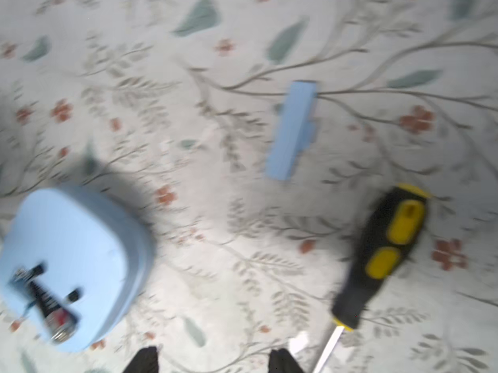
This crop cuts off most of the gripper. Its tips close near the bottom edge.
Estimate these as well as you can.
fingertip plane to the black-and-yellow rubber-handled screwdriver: 6.4 cm
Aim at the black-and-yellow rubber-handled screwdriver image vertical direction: up
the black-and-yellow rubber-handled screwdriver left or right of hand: right
